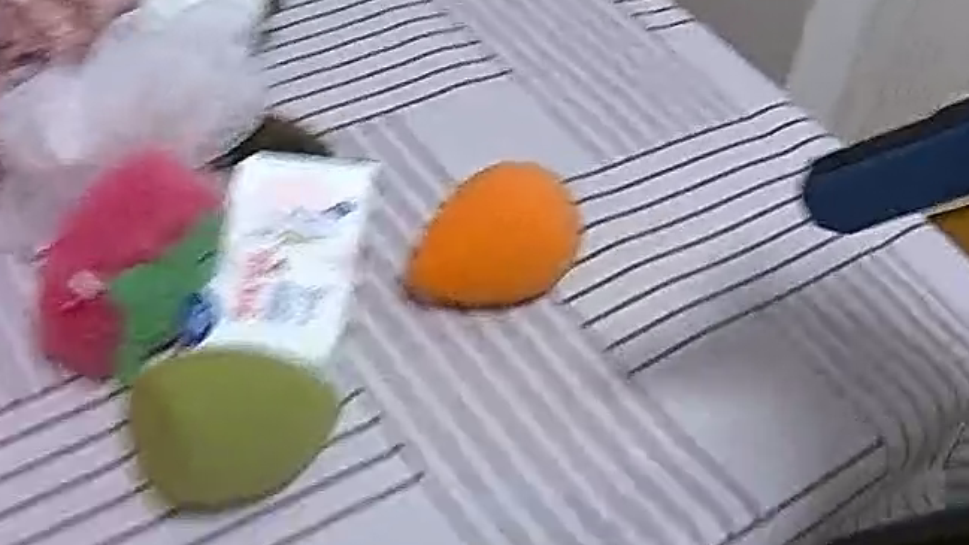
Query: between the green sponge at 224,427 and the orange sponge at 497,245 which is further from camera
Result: orange sponge
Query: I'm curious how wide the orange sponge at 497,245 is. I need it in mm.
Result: 47
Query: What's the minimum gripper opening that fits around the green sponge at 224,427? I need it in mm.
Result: 50
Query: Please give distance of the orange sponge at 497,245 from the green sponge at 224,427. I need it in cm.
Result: 10.1
